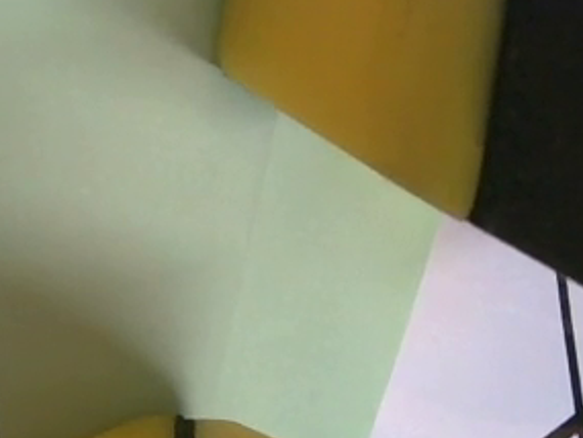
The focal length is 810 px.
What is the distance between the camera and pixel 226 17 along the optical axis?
89 millimetres

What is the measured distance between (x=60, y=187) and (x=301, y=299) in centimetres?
4.2

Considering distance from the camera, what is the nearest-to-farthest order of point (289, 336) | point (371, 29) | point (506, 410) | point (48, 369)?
point (371, 29)
point (48, 369)
point (289, 336)
point (506, 410)

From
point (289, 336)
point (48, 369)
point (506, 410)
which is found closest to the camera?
point (48, 369)

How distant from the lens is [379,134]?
0.204ft

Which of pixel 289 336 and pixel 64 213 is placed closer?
pixel 64 213

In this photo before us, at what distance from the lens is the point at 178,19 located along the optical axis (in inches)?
3.79

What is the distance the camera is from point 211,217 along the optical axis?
0.334 feet

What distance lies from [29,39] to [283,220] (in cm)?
4.4

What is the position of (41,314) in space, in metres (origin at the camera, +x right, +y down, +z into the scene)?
(-0.027, 0.010, 0.084)

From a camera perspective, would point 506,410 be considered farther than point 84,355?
Yes

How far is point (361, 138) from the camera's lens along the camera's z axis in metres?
0.064

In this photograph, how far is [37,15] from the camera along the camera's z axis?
0.082m

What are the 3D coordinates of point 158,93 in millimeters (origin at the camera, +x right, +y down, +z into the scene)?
(-16, -15, 94)

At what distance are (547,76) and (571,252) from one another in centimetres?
1.1

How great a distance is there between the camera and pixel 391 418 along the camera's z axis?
0.433 ft

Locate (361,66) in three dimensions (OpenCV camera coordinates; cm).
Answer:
(0.5, -1.2, 6.4)

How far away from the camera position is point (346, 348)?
122 mm

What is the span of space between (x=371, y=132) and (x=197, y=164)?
41mm

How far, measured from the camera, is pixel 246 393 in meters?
0.106

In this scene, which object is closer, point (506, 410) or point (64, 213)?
point (64, 213)

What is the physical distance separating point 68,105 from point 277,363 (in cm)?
4.6

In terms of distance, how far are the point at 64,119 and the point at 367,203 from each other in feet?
0.180
